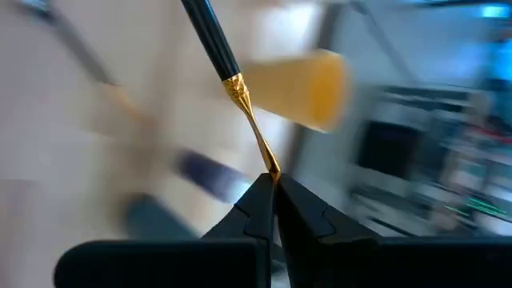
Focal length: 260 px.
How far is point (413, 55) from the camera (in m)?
3.116
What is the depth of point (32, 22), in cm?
18.2
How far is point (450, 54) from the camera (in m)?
3.922
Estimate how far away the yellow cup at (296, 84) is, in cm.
27.1
